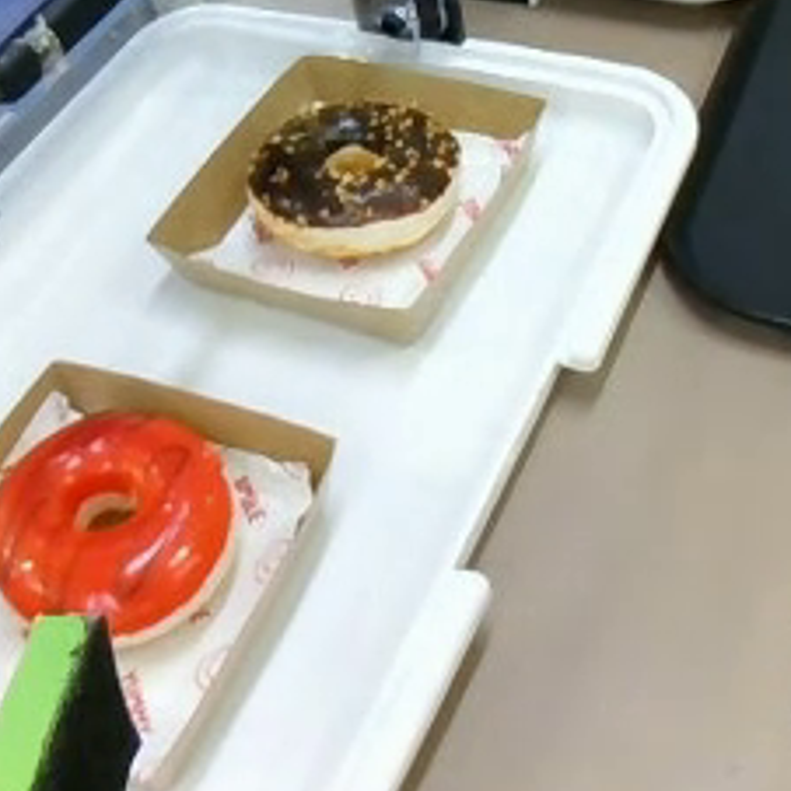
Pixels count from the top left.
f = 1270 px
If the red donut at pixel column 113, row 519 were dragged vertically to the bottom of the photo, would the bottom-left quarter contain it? yes
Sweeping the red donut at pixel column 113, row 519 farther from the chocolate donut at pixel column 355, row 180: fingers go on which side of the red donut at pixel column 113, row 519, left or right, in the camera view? right
